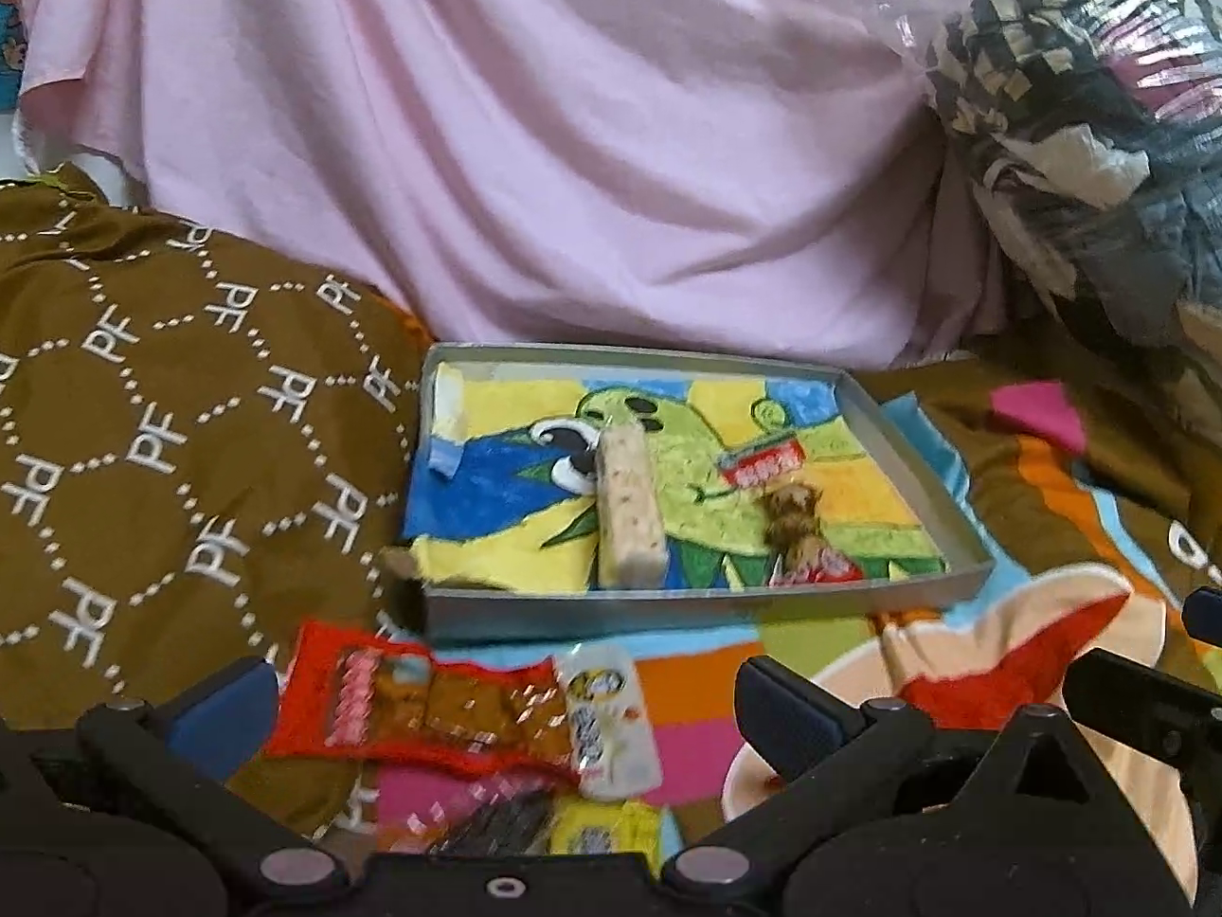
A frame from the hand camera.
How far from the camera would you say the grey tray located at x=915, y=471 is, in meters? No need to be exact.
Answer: 0.45 meters
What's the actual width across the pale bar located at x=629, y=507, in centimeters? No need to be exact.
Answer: 3 centimeters
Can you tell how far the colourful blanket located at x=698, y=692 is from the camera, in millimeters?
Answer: 337 millimeters
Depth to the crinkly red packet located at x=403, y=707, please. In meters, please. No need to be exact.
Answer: 0.30 meters
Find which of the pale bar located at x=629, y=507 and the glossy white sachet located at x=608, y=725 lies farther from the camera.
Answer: The pale bar
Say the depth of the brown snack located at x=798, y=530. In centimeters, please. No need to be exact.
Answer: 40 centimeters
